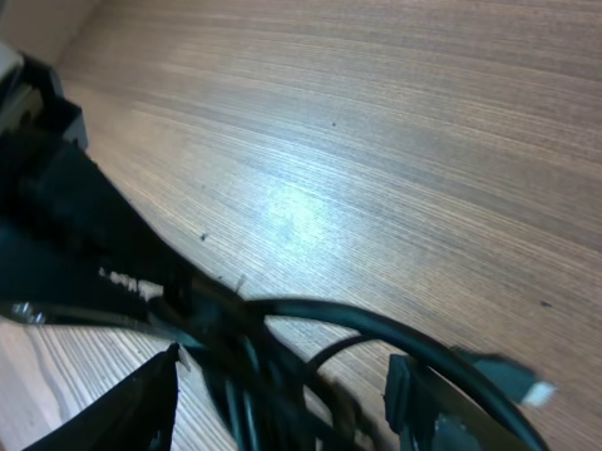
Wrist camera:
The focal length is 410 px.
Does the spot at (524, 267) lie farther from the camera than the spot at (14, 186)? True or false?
true

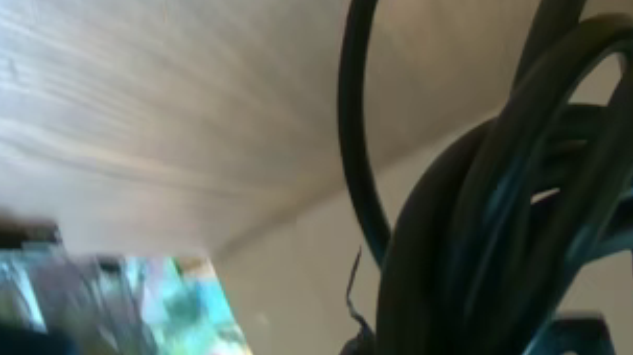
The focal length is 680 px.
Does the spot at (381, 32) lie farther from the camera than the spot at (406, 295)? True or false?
true

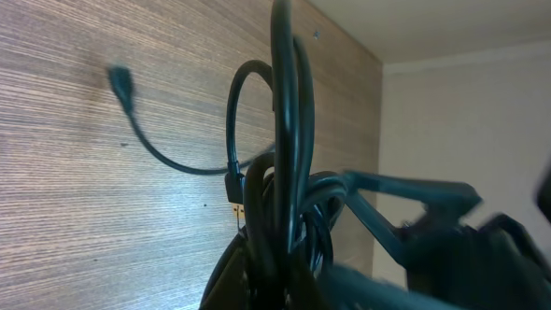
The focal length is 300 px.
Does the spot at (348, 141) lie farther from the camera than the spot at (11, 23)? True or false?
true

